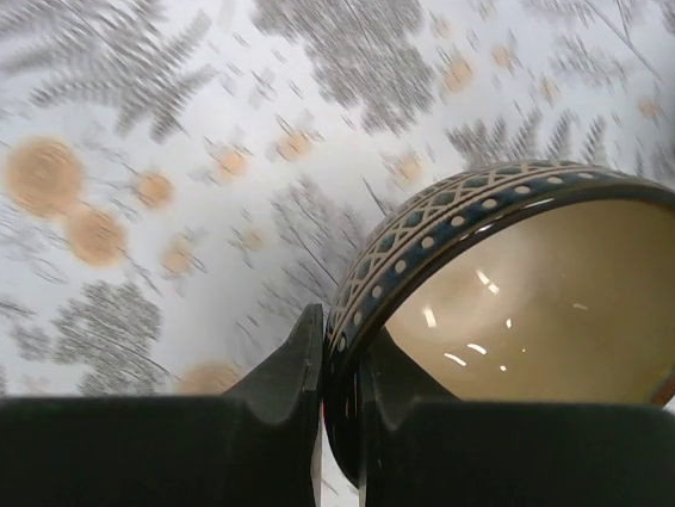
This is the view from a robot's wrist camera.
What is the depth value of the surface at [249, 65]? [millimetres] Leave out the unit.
245
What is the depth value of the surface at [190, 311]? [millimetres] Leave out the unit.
250
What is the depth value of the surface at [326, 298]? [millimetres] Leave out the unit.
252
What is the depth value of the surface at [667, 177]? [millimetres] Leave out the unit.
257
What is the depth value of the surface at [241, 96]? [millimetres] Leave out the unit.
246
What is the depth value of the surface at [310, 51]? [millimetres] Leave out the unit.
246
